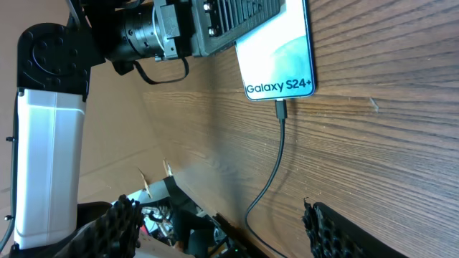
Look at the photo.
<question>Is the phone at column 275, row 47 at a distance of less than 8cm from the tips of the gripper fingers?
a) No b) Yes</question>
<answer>a)</answer>
